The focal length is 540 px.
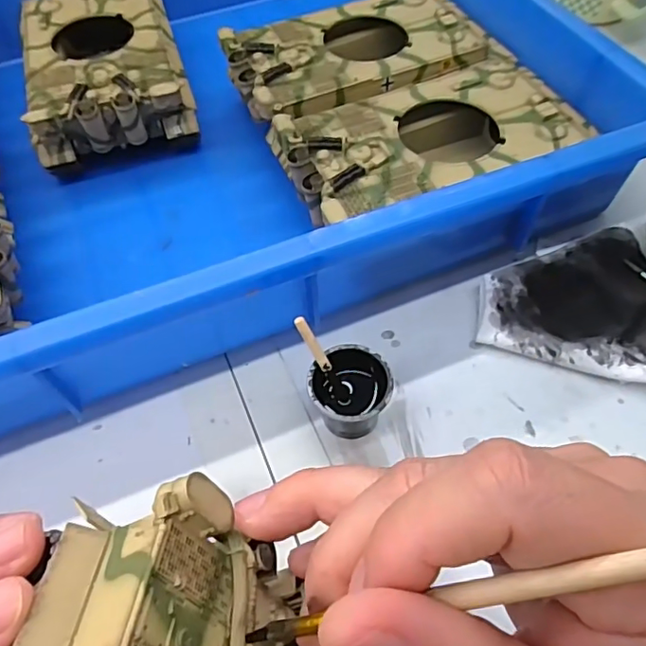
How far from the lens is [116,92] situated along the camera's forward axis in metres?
0.330

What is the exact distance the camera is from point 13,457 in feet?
0.885

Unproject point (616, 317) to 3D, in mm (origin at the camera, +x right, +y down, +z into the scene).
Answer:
(150, -3, 278)

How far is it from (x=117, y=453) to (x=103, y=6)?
32.3 cm

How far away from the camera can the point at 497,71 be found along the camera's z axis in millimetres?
326

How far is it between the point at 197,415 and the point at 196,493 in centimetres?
15.0

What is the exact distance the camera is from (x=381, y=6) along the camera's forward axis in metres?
0.376

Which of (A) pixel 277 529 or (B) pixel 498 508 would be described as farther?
(A) pixel 277 529

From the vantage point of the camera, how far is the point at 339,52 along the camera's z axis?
34.9cm

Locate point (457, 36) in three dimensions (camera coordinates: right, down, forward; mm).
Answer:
(86, -185, 350)

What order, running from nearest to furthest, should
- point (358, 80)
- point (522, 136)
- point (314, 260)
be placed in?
point (314, 260), point (522, 136), point (358, 80)

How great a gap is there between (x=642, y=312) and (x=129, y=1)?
15.59 inches

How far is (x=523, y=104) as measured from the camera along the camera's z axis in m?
0.307

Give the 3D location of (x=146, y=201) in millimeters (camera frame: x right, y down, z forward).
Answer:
(-117, -81, 359)

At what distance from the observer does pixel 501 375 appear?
10.88 inches

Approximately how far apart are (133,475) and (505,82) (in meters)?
0.298

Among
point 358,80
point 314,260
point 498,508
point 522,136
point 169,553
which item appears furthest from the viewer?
point 358,80

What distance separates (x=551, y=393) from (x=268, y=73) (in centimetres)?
24.7

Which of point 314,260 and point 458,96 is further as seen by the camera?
point 458,96

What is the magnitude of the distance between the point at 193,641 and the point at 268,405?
162 mm

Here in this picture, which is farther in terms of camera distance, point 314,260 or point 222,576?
point 314,260

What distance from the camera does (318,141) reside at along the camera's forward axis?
0.291m

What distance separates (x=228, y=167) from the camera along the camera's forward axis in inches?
14.61
